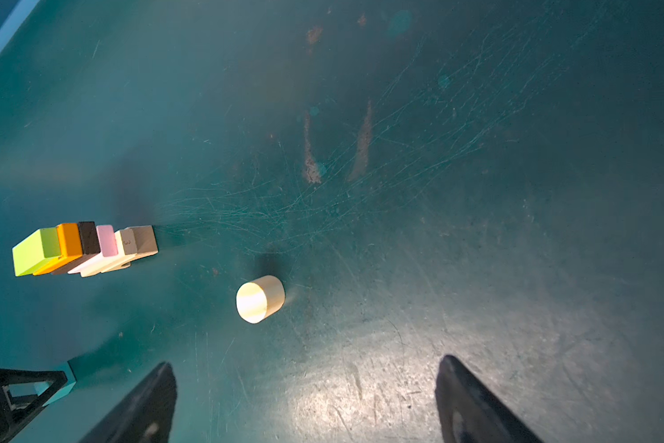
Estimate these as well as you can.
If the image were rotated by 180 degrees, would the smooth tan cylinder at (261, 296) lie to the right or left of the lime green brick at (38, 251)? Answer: left
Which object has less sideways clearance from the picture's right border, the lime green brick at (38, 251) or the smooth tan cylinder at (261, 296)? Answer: the smooth tan cylinder
